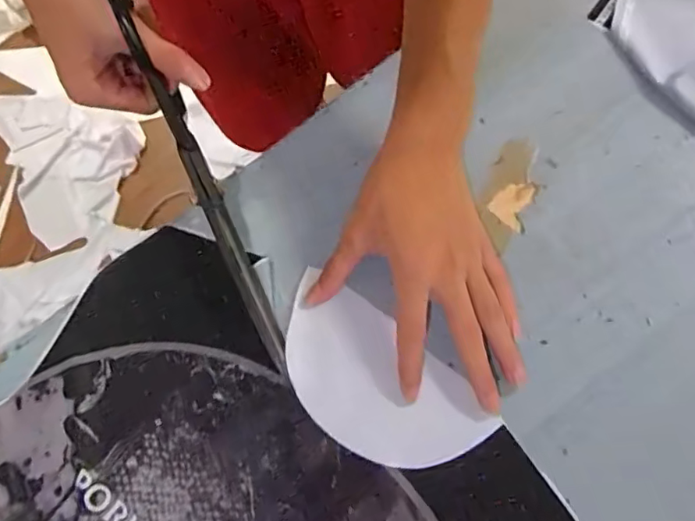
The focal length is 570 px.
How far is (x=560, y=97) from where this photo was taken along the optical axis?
41.4 cm

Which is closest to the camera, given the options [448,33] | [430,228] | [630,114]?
[448,33]

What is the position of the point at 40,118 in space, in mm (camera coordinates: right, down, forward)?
(-703, -324, 1296)

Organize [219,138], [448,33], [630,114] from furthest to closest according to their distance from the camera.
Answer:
1. [219,138]
2. [630,114]
3. [448,33]

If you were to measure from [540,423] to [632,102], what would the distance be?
0.764 feet

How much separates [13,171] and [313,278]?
1.169 meters

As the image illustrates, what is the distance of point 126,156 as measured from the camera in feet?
4.039

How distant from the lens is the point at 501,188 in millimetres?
405

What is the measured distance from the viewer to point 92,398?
404mm

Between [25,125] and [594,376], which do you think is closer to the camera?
[594,376]

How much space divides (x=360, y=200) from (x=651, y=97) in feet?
0.724

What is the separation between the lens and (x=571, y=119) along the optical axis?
40.8 centimetres

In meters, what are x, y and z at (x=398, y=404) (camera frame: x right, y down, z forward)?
(0.034, 0.095, 0.376)

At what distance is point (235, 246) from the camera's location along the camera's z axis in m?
0.393

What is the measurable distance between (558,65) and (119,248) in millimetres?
1022

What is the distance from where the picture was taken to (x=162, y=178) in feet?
3.958

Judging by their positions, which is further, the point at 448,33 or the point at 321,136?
the point at 321,136

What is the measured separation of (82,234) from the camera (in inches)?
48.13

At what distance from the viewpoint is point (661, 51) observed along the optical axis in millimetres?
402

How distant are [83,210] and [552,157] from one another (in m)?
1.097

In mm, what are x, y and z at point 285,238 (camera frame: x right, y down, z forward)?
(-45, -16, 416)

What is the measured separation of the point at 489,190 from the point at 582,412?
0.529 ft
